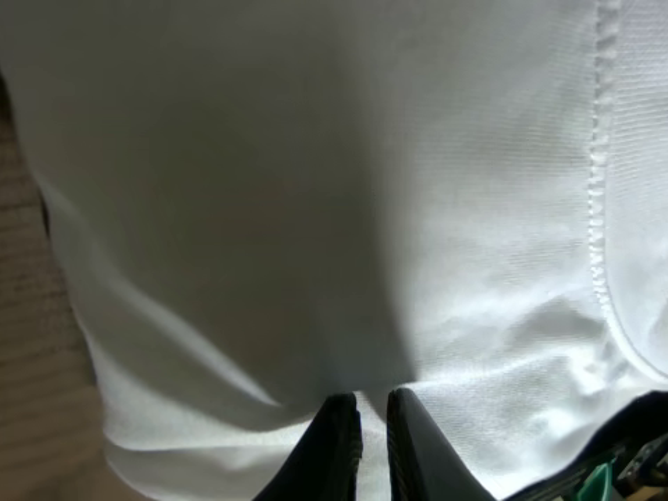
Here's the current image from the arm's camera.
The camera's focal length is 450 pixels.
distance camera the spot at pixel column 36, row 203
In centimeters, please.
The spot at pixel column 36, row 203 is at a depth of 9.5 centimeters.
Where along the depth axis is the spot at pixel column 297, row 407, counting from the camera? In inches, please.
Seen from the camera, the spot at pixel column 297, row 407 lies at a depth of 3.9 inches.
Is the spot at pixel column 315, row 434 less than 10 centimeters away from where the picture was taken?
Yes.
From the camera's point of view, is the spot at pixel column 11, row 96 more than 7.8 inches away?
No.
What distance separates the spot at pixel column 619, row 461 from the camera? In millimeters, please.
The range from the camera to the spot at pixel column 619, row 461 is 347 millimeters.
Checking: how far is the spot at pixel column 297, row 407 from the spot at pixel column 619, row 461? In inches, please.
The distance of the spot at pixel column 297, row 407 from the spot at pixel column 619, row 461 is about 14.6 inches.
